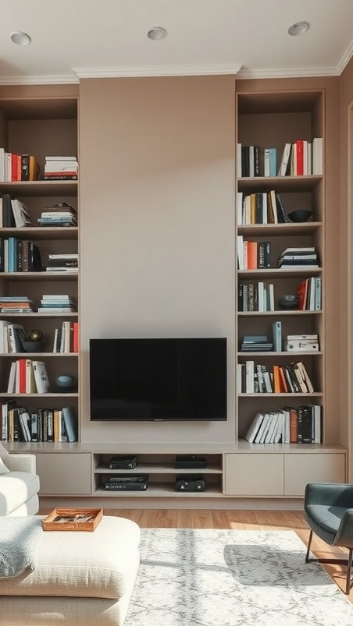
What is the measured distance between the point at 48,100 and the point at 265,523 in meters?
3.76

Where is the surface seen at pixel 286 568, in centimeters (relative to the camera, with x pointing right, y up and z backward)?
(60, -140, -335)

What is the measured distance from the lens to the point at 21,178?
203 inches

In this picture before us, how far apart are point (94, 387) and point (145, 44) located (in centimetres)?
260

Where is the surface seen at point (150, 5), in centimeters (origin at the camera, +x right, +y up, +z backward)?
(-17, 199, -411)

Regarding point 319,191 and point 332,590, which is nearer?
point 332,590

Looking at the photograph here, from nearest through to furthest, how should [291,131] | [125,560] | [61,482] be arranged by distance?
[125,560] < [61,482] < [291,131]

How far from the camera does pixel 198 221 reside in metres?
4.99

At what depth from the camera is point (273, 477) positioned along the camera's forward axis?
15.3ft

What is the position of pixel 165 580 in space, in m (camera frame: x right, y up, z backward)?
(-0.06, -1.39, -3.16)

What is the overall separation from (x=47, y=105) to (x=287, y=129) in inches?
81.2

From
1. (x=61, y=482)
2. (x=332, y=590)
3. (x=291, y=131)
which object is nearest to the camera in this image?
(x=332, y=590)

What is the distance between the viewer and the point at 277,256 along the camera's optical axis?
5.40 m

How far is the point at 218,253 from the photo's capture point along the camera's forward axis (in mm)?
4964

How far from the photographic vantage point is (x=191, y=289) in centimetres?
496

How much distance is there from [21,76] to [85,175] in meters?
0.99

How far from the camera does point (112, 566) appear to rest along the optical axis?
7.66 ft

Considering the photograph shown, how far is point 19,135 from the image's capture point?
5.59 metres

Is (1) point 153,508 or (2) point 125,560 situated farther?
(1) point 153,508

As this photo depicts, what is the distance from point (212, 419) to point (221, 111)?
2.44 metres

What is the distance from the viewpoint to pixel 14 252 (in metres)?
5.14

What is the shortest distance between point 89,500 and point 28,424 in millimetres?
800

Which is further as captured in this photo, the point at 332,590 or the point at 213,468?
the point at 213,468
